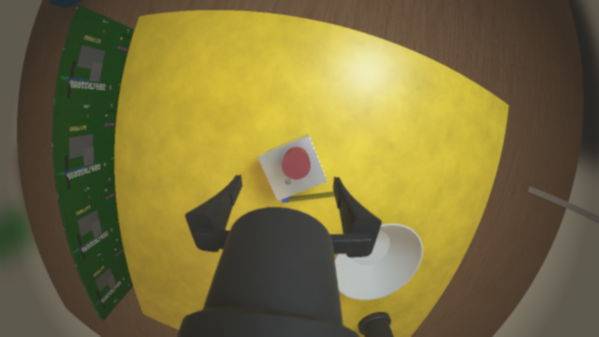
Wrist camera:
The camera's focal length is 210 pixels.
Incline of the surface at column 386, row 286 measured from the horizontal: 59°
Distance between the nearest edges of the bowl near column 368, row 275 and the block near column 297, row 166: 10.0 cm
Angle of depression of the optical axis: 78°
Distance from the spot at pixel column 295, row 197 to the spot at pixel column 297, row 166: 12.0 cm
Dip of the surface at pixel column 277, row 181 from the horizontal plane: 0°
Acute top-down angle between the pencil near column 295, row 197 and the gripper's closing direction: 8°
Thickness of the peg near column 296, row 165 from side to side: 3.5 cm
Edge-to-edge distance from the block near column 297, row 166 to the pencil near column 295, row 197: 1.4 cm
